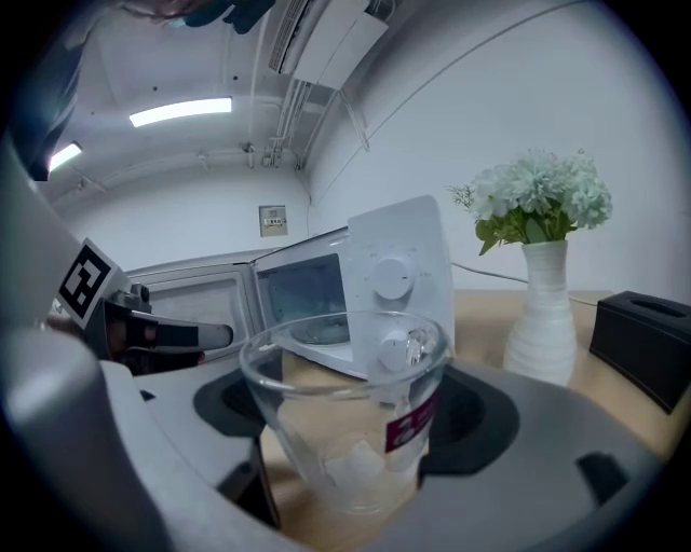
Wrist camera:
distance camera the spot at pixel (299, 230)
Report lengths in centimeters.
Looks like 280.2 cm.

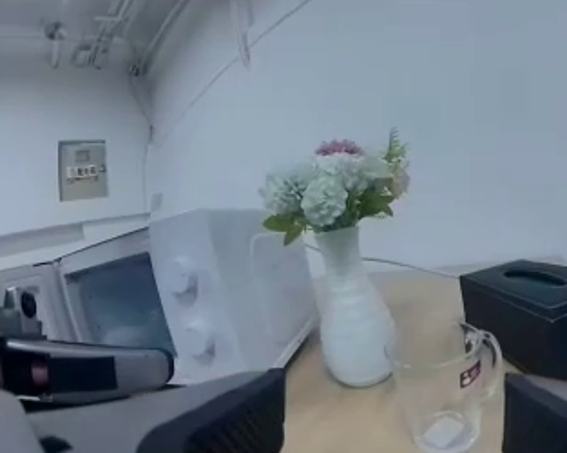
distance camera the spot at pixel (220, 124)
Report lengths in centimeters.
Looks like 190.1 cm.

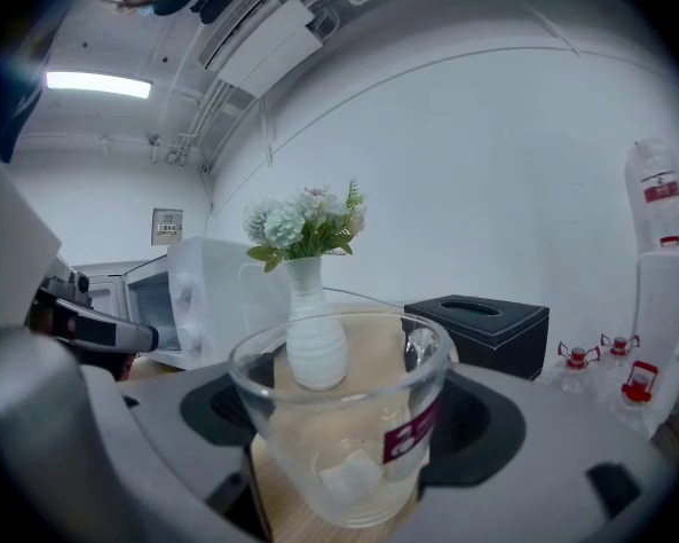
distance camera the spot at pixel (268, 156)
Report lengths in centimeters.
Looks like 145.1 cm.

